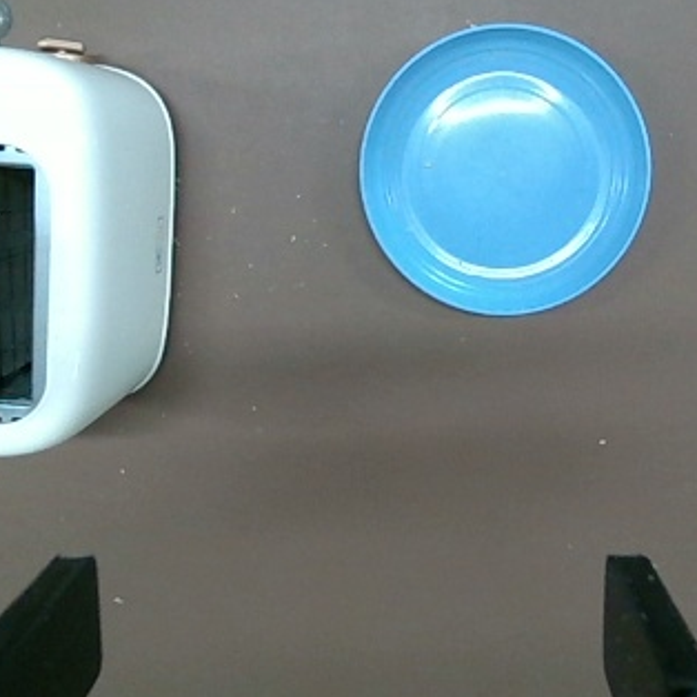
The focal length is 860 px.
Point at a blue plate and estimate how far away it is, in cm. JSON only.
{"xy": [507, 163], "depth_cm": 60.2}
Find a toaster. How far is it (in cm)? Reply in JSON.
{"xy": [49, 140], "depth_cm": 44.6}
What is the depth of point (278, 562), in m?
0.641
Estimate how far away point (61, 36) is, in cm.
59.7
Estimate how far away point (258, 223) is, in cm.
61.3
